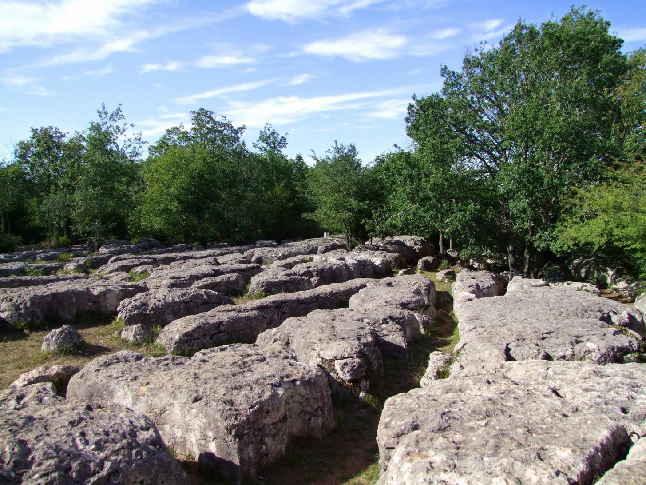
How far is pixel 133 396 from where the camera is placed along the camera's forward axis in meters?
6.23

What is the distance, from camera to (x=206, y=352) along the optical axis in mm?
7520

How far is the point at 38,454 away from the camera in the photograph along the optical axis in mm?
4012

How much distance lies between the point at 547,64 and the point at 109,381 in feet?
58.9

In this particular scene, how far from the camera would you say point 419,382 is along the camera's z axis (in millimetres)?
8438

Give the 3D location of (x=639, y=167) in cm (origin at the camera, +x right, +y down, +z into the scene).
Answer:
(1029, -244, 1475)

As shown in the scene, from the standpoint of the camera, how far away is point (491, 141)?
18031mm

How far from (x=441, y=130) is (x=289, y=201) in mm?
19320

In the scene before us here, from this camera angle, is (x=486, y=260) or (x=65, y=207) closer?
(x=486, y=260)

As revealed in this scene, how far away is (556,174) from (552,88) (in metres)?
3.50

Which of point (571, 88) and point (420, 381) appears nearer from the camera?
point (420, 381)

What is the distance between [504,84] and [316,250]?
11.5 meters

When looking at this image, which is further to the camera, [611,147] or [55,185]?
[55,185]

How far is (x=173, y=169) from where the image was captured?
94.0 feet

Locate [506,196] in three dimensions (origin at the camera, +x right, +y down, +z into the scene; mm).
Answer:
(6841, -1723, 16906)

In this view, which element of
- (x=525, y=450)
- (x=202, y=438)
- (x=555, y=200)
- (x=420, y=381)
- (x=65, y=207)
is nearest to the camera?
(x=525, y=450)

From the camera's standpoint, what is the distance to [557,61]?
55.5 ft

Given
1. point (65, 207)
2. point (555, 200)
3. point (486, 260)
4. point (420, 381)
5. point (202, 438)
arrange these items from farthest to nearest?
point (65, 207) > point (486, 260) > point (555, 200) > point (420, 381) > point (202, 438)

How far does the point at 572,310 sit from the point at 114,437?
891cm

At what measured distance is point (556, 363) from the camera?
6352 millimetres

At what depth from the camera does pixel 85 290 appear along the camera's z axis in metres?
13.0

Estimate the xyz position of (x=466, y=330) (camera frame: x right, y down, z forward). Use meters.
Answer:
(2.85, 1.73, 8.97)

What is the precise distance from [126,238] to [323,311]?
26.6 metres
